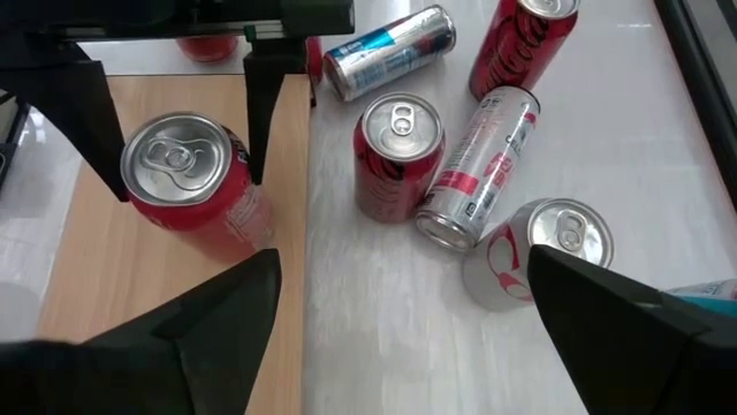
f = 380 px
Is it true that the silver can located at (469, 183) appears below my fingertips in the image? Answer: No.
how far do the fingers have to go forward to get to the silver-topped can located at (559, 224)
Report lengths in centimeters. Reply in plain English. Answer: The axial distance from the jaws to the silver-topped can located at (559, 224) is 11.6cm.
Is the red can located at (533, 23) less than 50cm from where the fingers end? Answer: yes
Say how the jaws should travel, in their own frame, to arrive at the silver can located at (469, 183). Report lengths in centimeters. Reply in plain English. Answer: The TCP reaches the silver can located at (469, 183) after a tool-frame translation of 7.3cm right, 3.6cm down and 20.2cm forward.
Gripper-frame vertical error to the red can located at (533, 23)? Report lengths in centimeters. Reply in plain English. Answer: For the arm to point straight at the red can located at (533, 23), its up/down shift in gripper coordinates is 8.7cm up.
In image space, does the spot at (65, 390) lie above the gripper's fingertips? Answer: No.
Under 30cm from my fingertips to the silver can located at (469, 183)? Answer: yes
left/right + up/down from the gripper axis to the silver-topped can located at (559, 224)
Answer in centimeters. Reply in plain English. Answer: The alignment correction needed for the silver-topped can located at (559, 224) in the tool frame is 10.7cm right and 3.5cm down.
